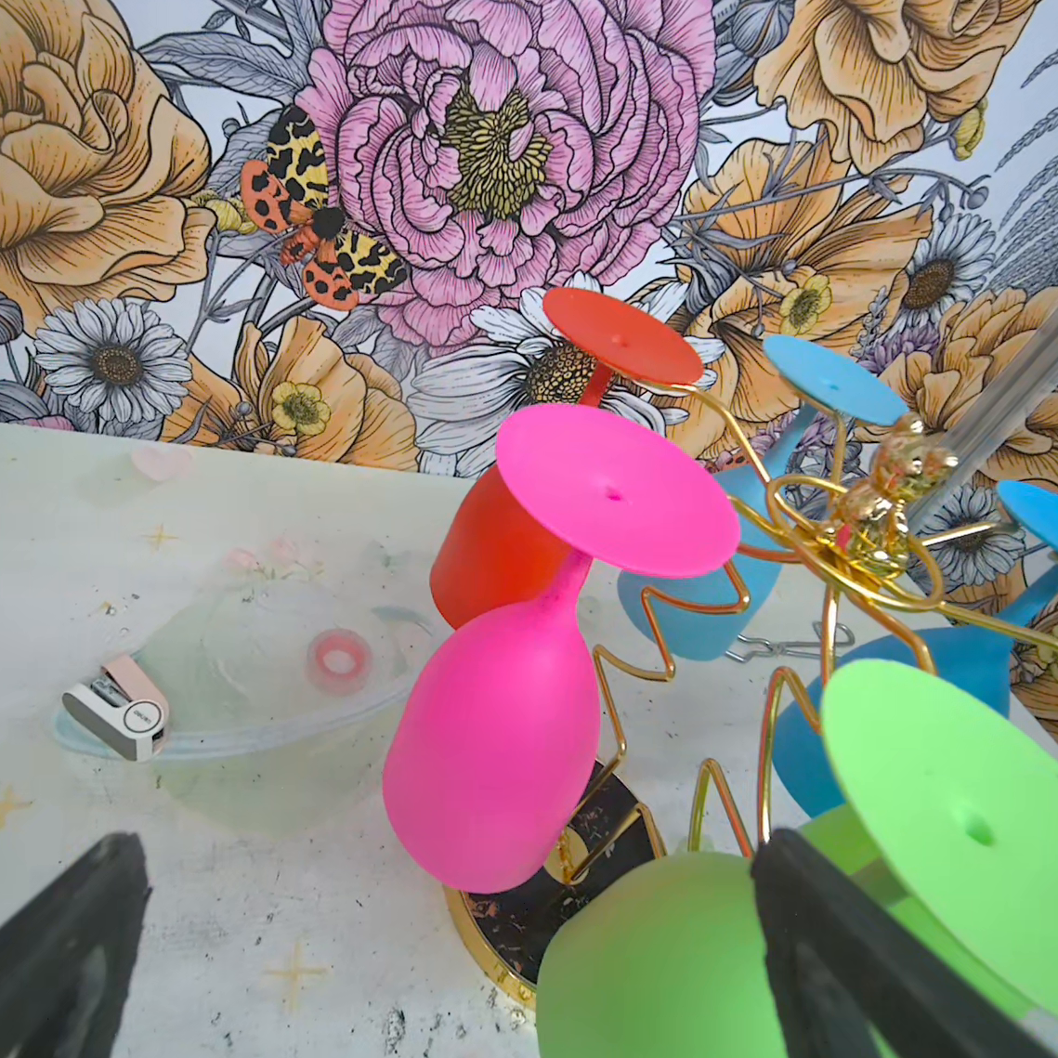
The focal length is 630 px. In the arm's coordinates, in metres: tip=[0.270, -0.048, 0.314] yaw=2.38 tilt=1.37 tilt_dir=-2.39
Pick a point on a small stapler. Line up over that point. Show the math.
Small stapler: pixel (118, 703)
Where the gripper would land: below the image
Offset right in the image ~ -0.134 m
Offset up in the image ~ 0.197 m
Image right, in the arm's axes = (cos(yaw), sin(yaw)) = (cos(2.38), sin(2.38)) = (-0.724, 0.690)
Image up, in the arm's axes = (-sin(yaw), cos(yaw)) = (-0.690, -0.724)
Move = offset right * image right + offset up * image up = -0.134 * (-0.724, 0.690) + 0.197 * (-0.690, -0.724) = (-0.039, -0.235) m
New position = tip + move = (0.270, -0.048) + (-0.039, -0.235) = (0.231, -0.283) m
Length of the move = sqrt((-0.039)**2 + (-0.235)**2) = 0.238 m
Lined up before moving (within 0.02 m)? 0.238 >= 0.02, so no
